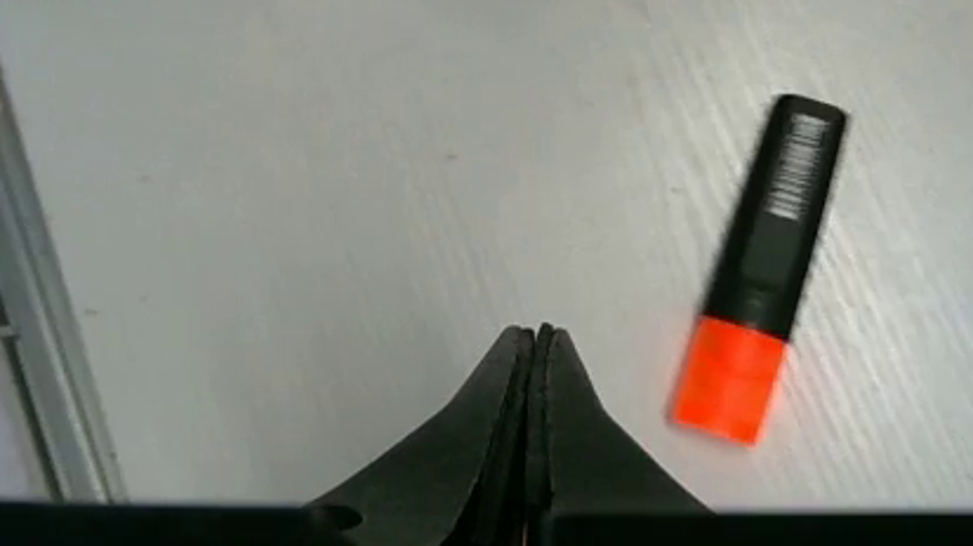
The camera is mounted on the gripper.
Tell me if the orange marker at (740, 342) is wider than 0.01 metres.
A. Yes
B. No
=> A
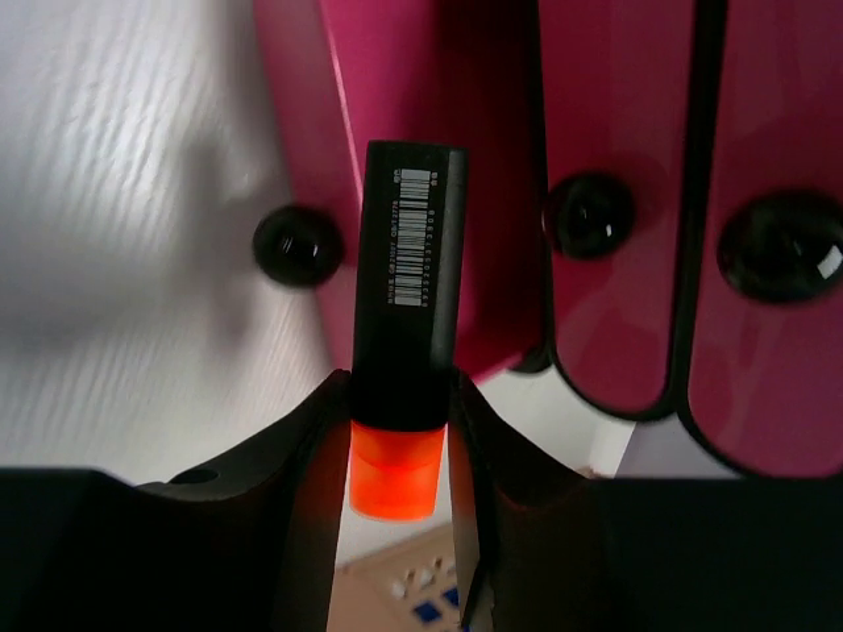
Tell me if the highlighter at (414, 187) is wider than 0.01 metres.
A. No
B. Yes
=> B
